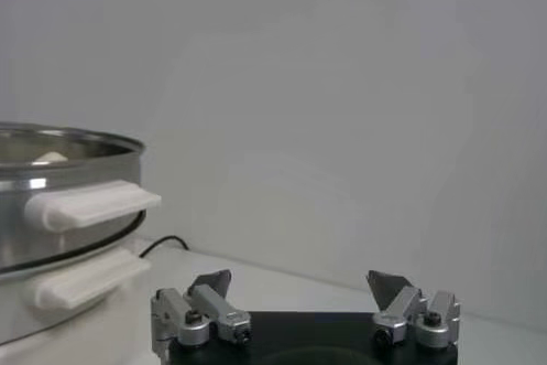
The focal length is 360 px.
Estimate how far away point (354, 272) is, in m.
0.583
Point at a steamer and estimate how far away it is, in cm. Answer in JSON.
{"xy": [3, 215], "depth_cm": 22.9}
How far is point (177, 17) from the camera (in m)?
0.596
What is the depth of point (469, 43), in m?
0.474
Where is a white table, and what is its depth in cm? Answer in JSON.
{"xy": [501, 342], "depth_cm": 48.6}
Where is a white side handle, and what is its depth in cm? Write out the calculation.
Position in the image: (90, 204)
Edge pixels: (26, 216), (158, 195)
Size in pixels = sqrt((158 - 26)^2 + (216 - 195)^2) = 134 px
Actual size ≈ 9.4 cm
Depth = focal length * actual size / size in pixels = 360 * 9.4 / 134 = 25.3 cm
